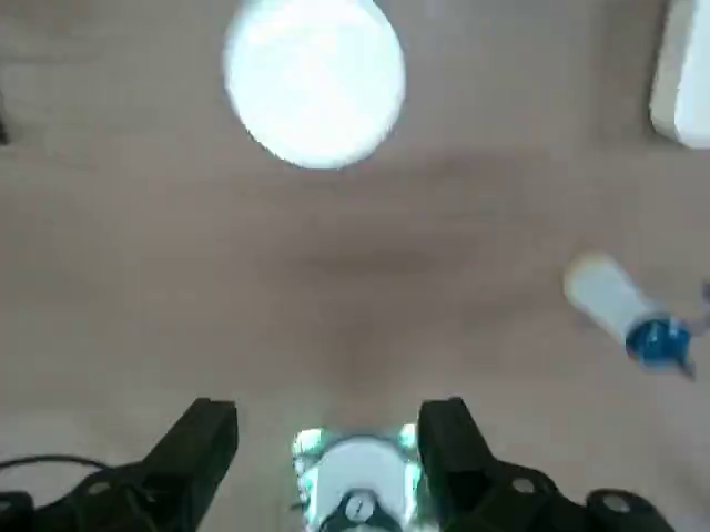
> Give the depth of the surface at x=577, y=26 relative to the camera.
0.448 meters, roughly.
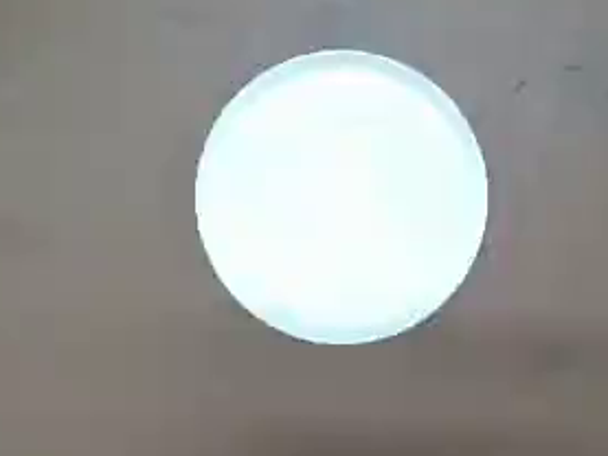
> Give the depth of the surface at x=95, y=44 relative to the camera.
0.570 meters, roughly.
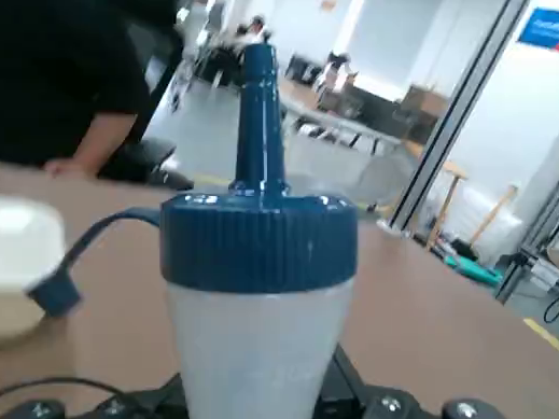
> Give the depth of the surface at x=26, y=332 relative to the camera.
0.325 meters, roughly.
